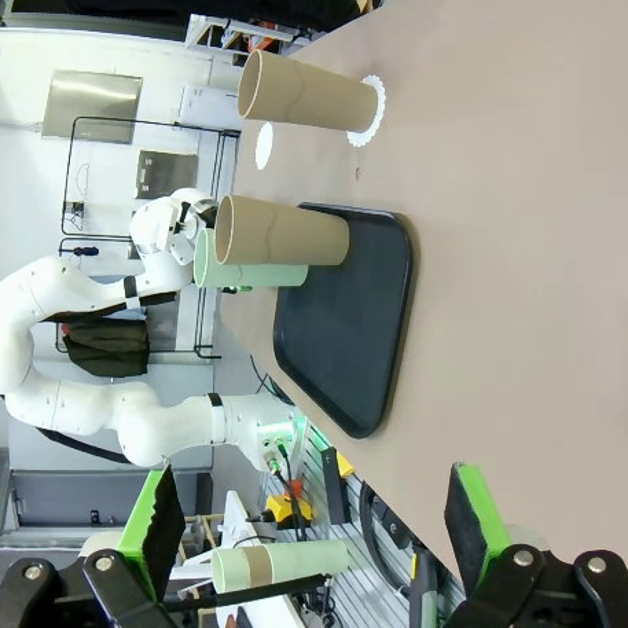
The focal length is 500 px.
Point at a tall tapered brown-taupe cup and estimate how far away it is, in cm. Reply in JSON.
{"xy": [283, 90], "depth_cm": 50.7}
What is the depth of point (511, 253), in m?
0.379
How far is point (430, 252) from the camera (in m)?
0.475
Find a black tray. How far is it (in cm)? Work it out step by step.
Position in the image: (338, 323)
Opposite edges: (323, 409), (358, 209)
Apparent size = √((358 − 323)² + (409 − 209)²) = 203 px
True size ≈ 26.4 cm
Depth = focal length × true size / apparent size = 500 × 26.4 / 203 = 65.0 cm
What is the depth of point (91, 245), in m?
3.942
